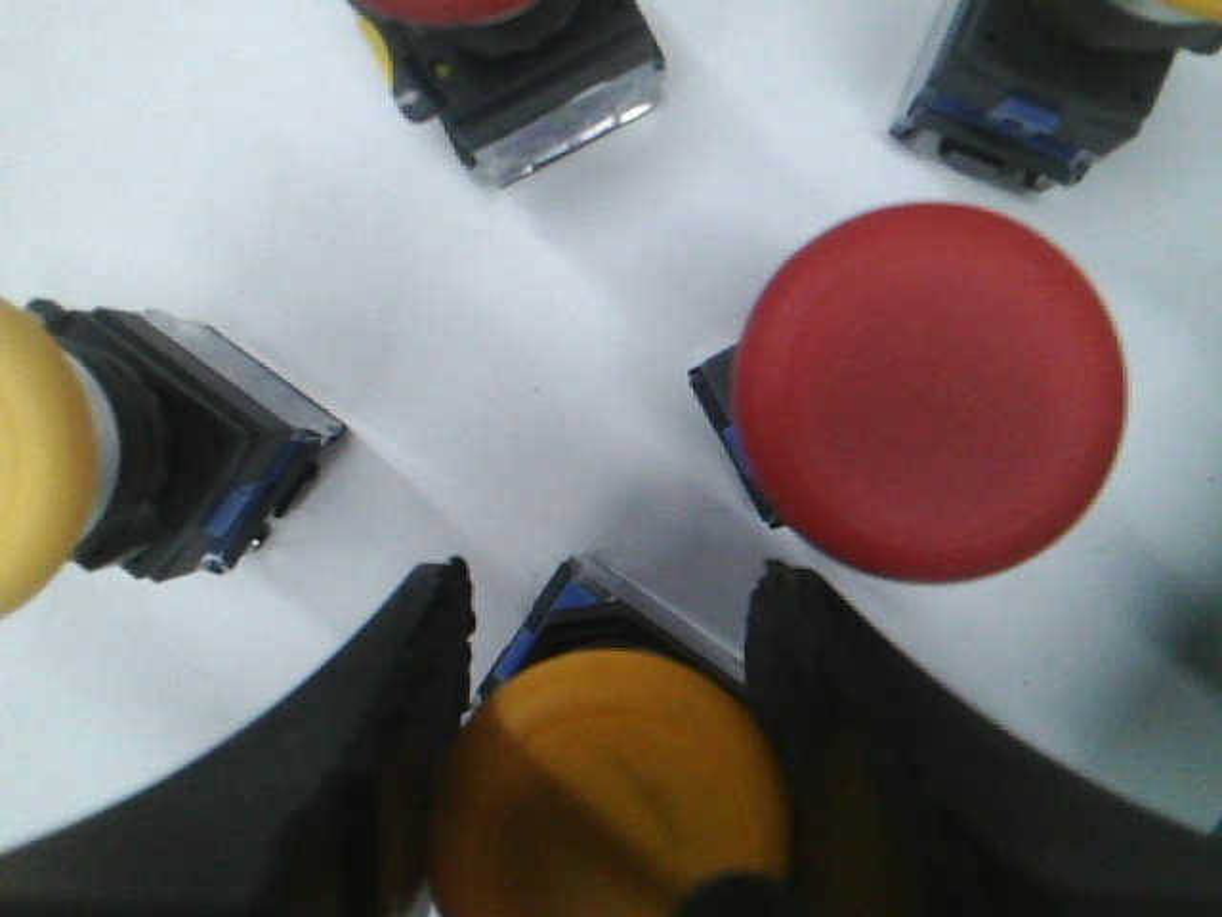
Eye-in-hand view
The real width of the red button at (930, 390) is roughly 3.9 cm.
